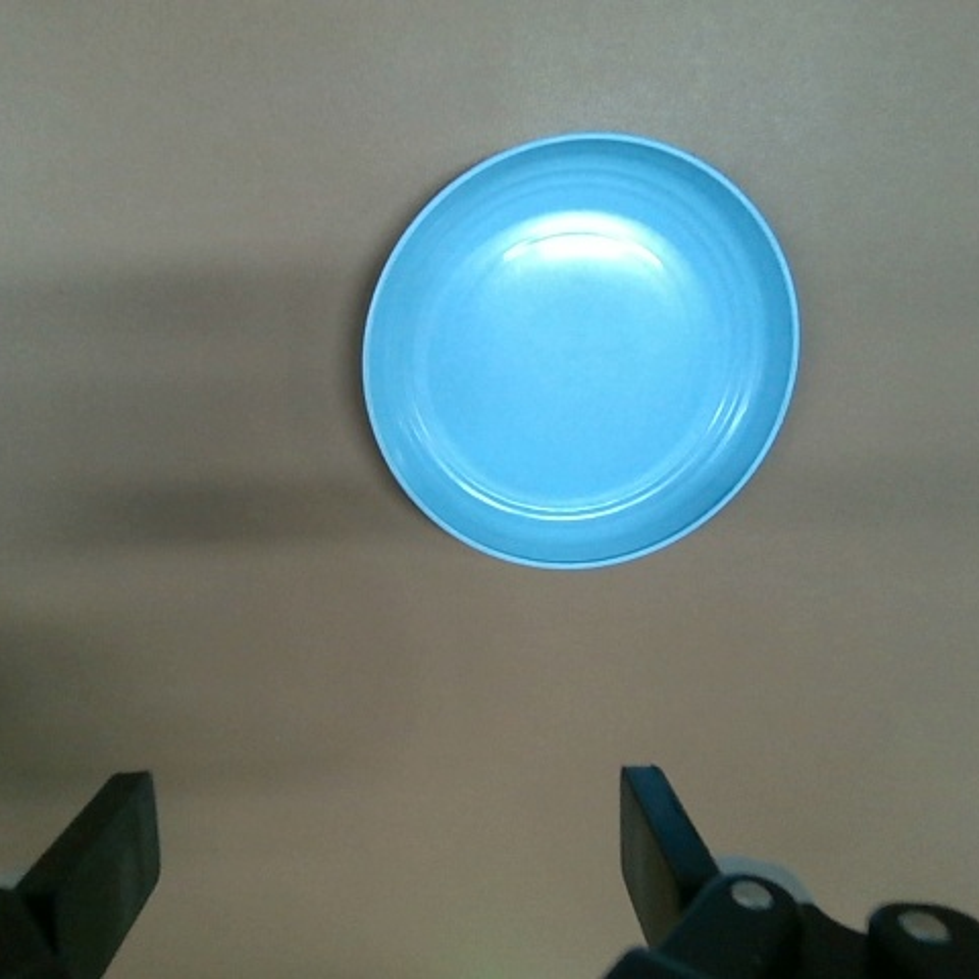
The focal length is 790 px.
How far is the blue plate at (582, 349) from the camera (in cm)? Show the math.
True size ≈ 19.7 cm
Opposite edges: (364, 351), (798, 351)
Size in pixels = 798 - 364 = 434 px
Distance from the camera = focal length × true size / size in pixels = 790 × 19.7 / 434 = 35.9 cm
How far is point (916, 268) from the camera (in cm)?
36.8
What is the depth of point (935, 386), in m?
0.388
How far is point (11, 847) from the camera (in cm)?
47.0
